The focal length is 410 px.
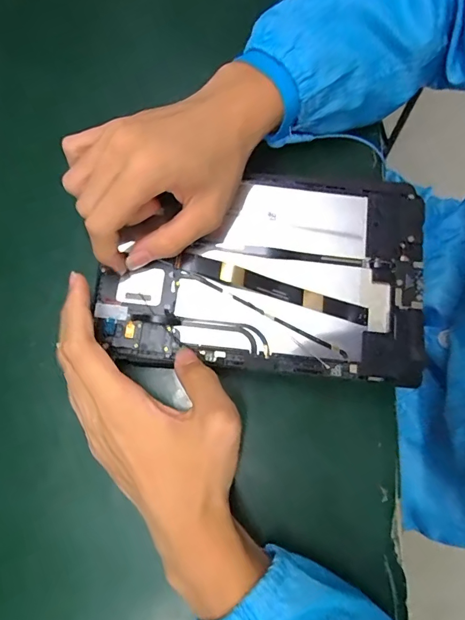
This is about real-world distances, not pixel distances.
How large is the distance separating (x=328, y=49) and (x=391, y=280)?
17.4 centimetres

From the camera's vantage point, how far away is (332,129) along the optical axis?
1.132 feet

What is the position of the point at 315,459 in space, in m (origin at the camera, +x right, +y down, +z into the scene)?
(0.062, 0.111, 0.309)

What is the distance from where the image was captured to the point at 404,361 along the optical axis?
0.967ft

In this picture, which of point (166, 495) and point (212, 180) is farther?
point (212, 180)

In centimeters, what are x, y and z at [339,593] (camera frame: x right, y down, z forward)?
(6.4, 16.8, 24.7)

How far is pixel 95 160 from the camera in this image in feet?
0.91

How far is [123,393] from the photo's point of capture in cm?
24.4

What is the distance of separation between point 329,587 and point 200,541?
8.4 cm

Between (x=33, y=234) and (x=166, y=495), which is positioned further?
(x=33, y=234)

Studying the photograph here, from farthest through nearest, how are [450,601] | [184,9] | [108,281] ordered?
[450,601], [184,9], [108,281]

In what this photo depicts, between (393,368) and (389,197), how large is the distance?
0.442 feet

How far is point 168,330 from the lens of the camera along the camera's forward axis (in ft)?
0.98

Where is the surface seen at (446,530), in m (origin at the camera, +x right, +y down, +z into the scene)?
(0.228, 0.235, 0.442)

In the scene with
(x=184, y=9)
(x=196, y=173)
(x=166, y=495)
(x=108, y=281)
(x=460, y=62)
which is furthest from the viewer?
(x=184, y=9)

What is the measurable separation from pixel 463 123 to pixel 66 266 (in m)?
0.78

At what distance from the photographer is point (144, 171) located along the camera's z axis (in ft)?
0.84

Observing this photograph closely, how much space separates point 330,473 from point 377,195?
0.22 metres

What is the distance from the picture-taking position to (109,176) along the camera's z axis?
268 millimetres

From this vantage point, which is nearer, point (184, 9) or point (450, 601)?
point (184, 9)

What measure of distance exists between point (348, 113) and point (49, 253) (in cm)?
27.4

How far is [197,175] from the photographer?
0.28 meters

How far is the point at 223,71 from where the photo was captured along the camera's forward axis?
0.986ft
